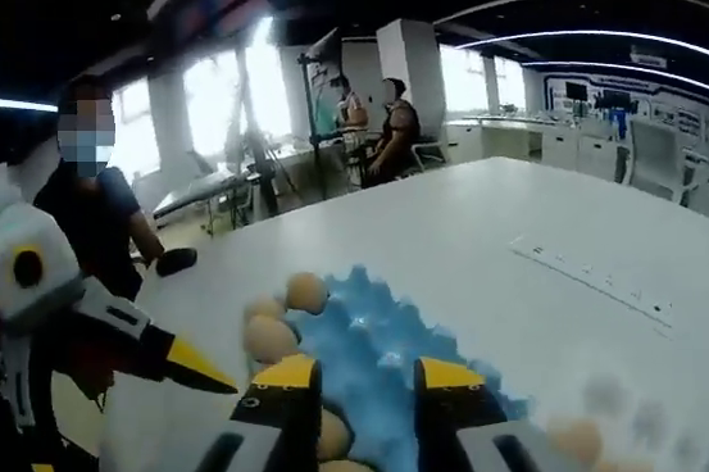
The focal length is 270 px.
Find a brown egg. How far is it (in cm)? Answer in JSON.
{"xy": [305, 289], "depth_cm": 25.4}
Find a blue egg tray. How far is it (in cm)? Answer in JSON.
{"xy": [368, 337], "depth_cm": 20.4}
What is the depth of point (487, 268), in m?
0.32
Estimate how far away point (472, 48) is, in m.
4.75
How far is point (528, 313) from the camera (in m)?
0.24
